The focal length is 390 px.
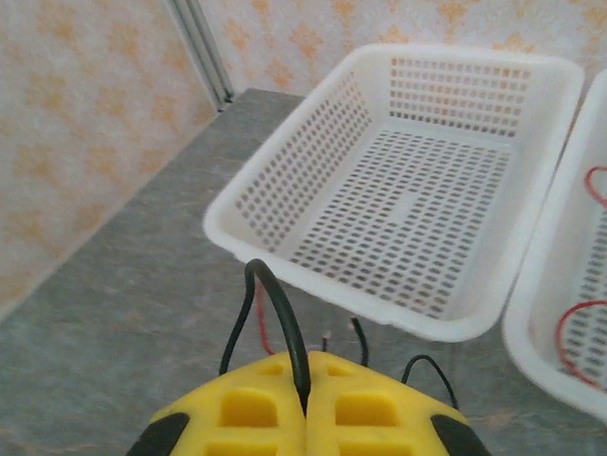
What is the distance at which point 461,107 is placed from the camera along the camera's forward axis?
48.1 cm

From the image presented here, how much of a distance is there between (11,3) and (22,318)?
0.38 metres

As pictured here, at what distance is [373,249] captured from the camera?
1.383 ft

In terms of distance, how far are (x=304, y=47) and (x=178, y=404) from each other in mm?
602

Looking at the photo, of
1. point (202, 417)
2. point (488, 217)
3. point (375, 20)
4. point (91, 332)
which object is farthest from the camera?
point (375, 20)

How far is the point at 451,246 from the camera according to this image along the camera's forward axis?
1.317 ft

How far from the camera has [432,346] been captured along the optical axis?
0.35 meters

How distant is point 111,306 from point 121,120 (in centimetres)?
31.5

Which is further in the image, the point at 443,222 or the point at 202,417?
the point at 443,222

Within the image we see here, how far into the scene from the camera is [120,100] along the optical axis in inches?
24.22

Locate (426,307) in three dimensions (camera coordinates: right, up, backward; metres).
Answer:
(0.116, -0.074, -0.367)

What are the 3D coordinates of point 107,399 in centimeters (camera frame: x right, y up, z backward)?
(-19.5, -17.1, -39.2)

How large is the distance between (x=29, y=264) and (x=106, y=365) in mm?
269

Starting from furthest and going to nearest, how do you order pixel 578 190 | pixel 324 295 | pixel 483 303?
pixel 578 190 → pixel 324 295 → pixel 483 303

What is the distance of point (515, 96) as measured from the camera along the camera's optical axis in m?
0.44

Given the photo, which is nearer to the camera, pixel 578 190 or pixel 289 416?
pixel 289 416

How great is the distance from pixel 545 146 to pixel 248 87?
536mm

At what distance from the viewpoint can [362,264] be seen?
414mm

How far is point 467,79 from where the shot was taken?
1.507 feet

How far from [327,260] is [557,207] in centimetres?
22.1

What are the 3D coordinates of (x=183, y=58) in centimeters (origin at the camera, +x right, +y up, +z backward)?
(-20.9, 29.6, -68.2)

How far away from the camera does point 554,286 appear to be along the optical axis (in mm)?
314
